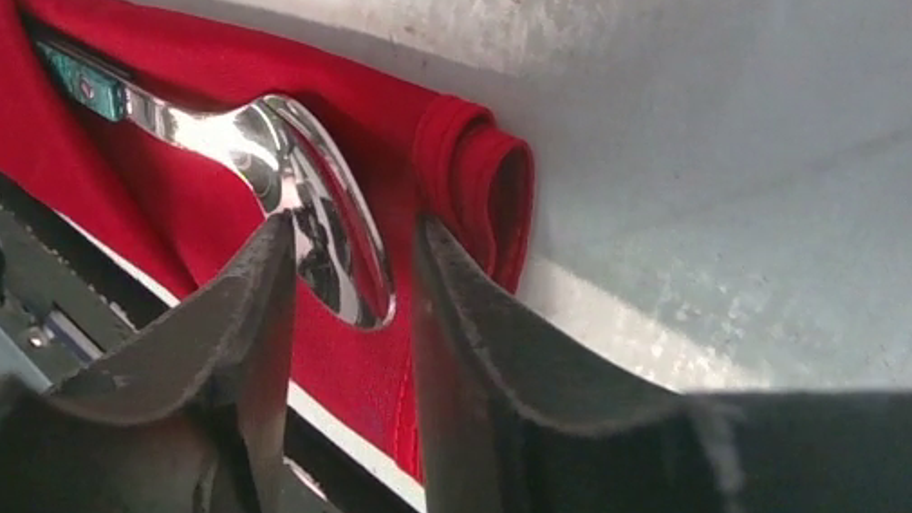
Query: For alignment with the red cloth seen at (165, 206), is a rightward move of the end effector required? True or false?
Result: false
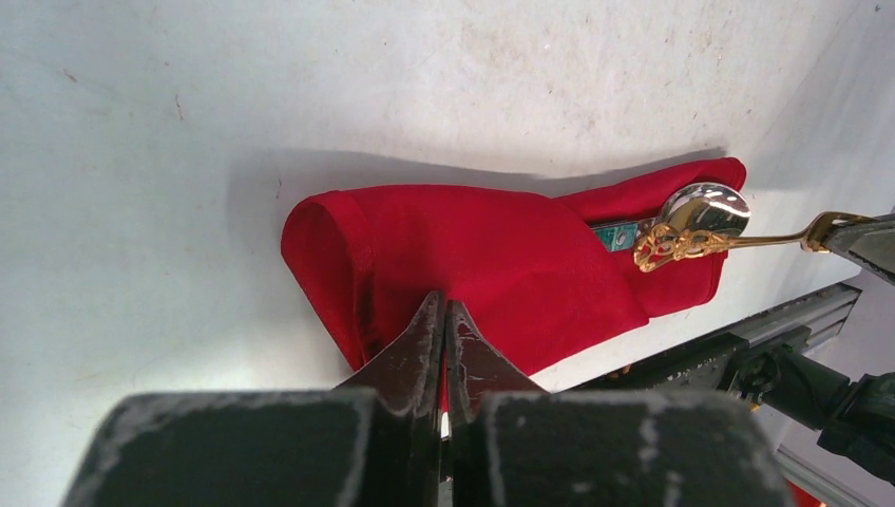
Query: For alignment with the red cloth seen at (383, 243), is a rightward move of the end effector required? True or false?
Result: false
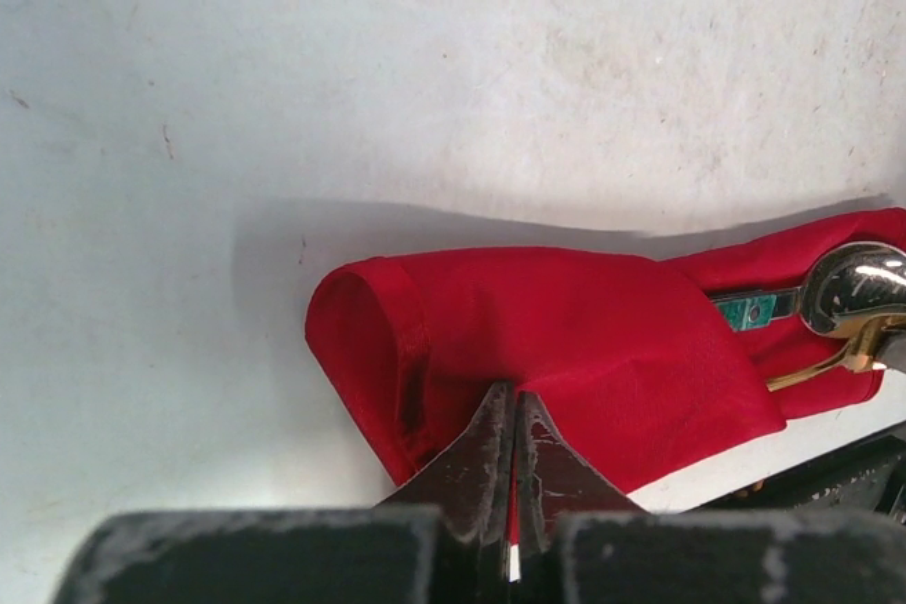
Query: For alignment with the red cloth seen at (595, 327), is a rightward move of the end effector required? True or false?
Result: true
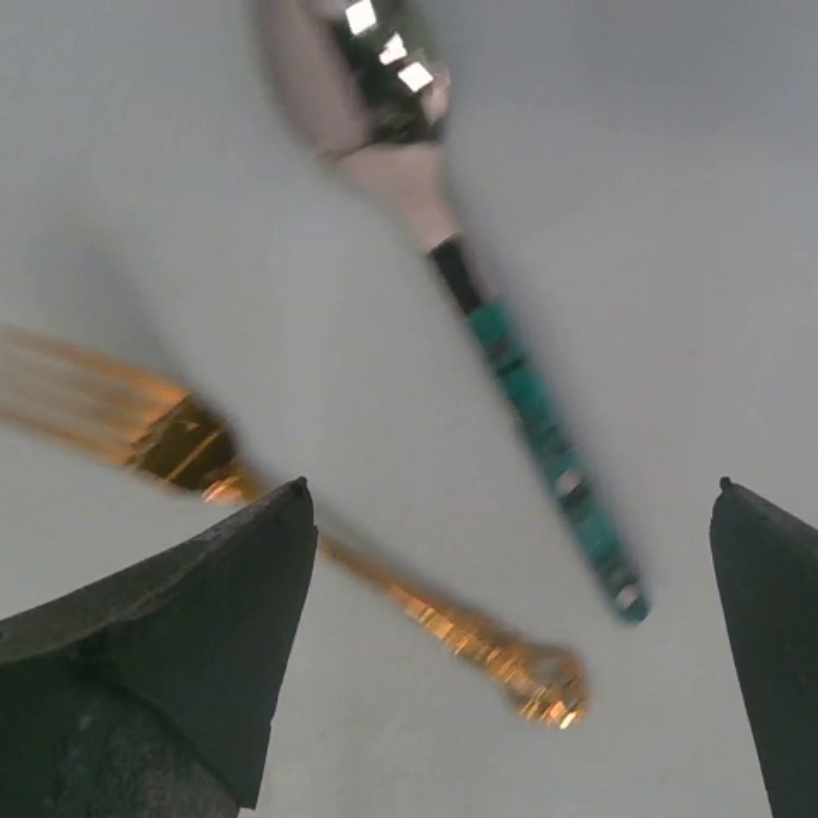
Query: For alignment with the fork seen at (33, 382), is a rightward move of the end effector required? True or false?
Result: false
